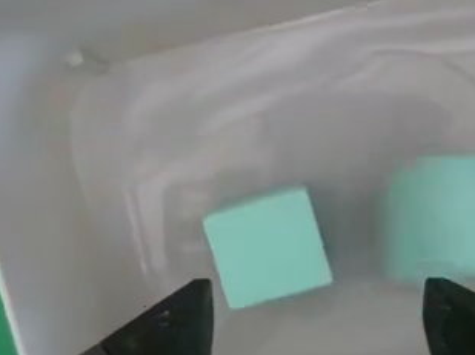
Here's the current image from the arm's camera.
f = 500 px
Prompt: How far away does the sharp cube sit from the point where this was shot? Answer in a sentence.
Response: The sharp cube has a depth from the camera of 140 mm.

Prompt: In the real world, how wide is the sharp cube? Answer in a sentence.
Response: A grasp on the sharp cube requires a jaw opening of about 32 mm.

